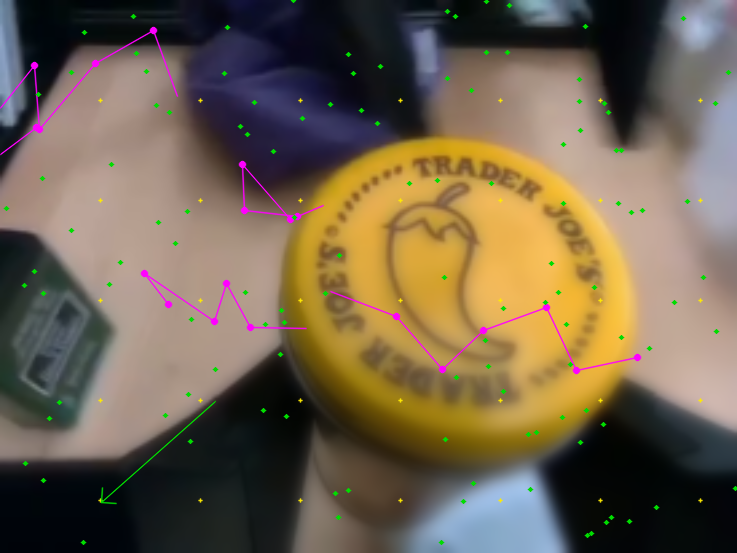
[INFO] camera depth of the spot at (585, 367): 0.06 metres
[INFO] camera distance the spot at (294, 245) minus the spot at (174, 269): -0.23 metres
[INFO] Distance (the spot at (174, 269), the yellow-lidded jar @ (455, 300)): 0.26 metres
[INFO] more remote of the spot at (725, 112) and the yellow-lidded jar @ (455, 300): the spot at (725, 112)
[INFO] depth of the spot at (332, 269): 0.07 metres
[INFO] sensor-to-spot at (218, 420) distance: 0.07 metres
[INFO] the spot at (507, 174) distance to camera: 0.07 metres
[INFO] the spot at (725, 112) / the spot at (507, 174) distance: 0.31 metres
